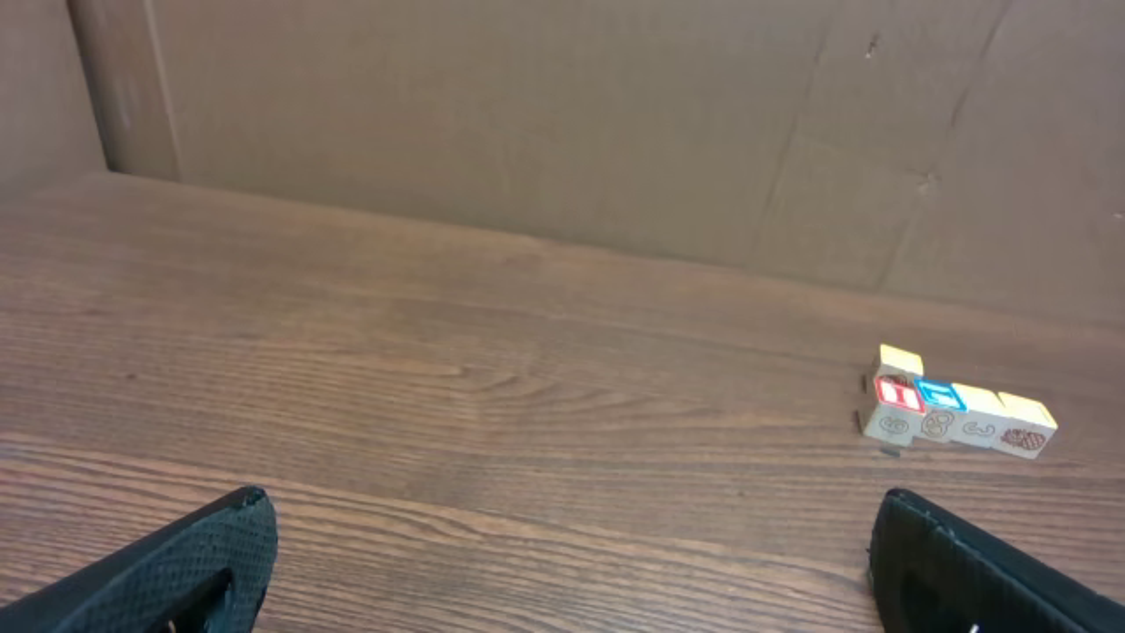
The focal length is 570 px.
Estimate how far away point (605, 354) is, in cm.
44.1
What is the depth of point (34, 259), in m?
0.450
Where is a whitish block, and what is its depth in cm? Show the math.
Position in the image: (1032, 428)
Opposite edges: (1016, 453), (1031, 399)
Span in the image = √((1031 − 1016)² + (453 − 399)²) = 56 px
Physical span ≈ 4.0 cm
Depth = focal length × physical span ÷ span in the image = 570 × 4.0 ÷ 56 = 40.7 cm
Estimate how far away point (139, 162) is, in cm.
64.6
